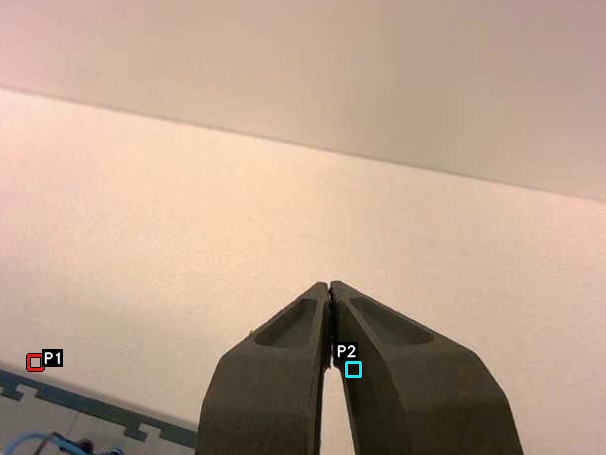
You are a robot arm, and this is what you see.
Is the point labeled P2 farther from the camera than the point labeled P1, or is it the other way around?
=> the point labeled P1
